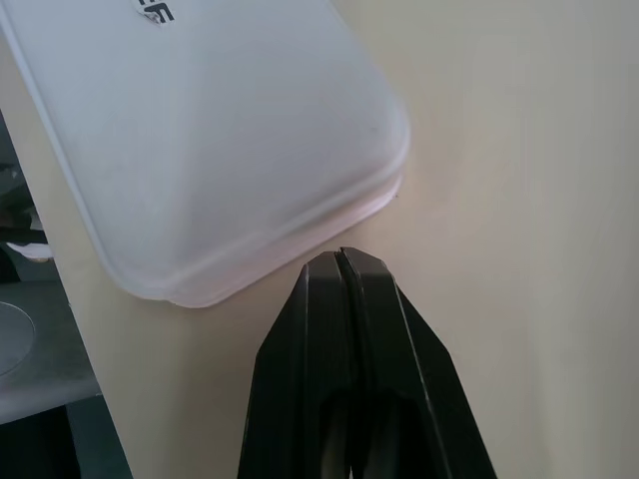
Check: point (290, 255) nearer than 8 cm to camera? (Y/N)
N
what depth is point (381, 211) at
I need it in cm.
11.7 cm
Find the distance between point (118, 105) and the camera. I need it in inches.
4.0 in
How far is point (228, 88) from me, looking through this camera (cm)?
10.2 cm
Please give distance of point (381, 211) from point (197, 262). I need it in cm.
5.6 cm
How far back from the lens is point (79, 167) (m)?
0.097 m
